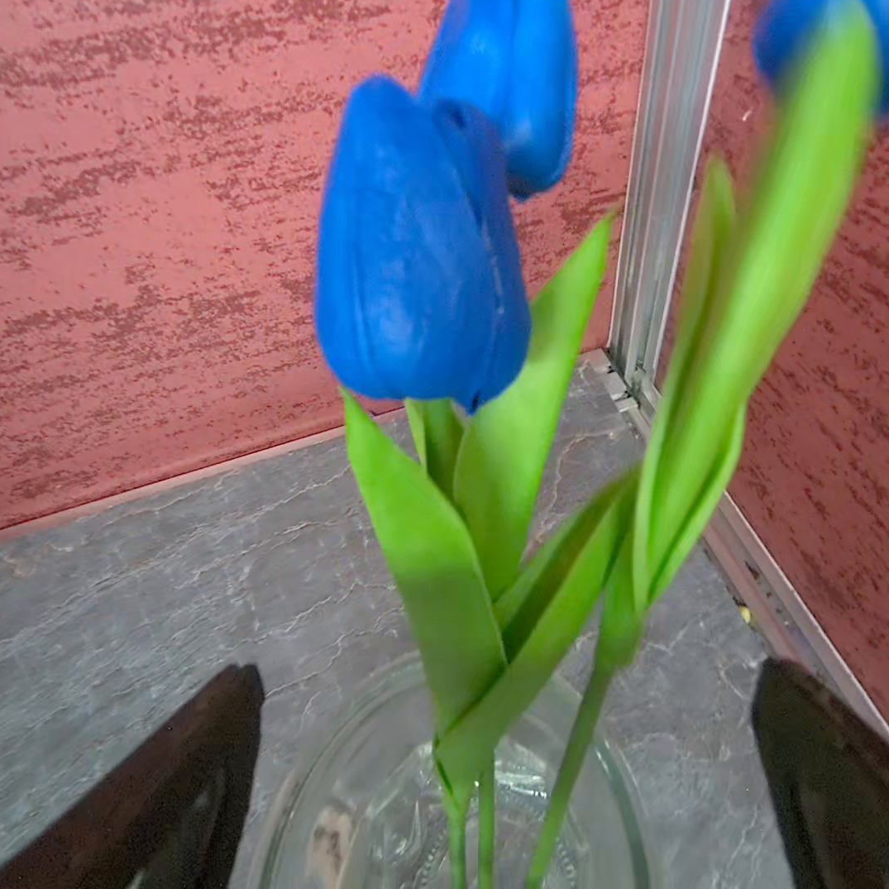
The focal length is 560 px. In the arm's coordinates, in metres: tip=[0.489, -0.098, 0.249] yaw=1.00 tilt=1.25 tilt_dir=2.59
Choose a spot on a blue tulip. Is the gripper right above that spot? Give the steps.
Blue tulip: pixel (503, 59)
Going straight down, the gripper lands at: (536, 881)
Error right in the picture ≈ 0.004 m
Error up in the picture ≈ 0.076 m
Picture right, in the arm's axes = (cos(yaw), sin(yaw)) = (cos(1.00), sin(1.00)) = (0.540, 0.841)
Picture up, in the arm's axes = (-sin(yaw), cos(yaw)) = (-0.841, 0.540)
Move = error right × picture right + error up × picture up = 0.004 × (0.540, 0.841) + 0.076 × (-0.841, 0.540) = (-0.062, 0.044) m
Target = tip + move = (0.489, -0.098) + (-0.062, 0.044) = (0.427, -0.054) m
Length of the move = √((-0.062)² + 0.044²) = 0.076 m
Lined up (within 0.02 m)? 0.076 ≥ 0.02, so no
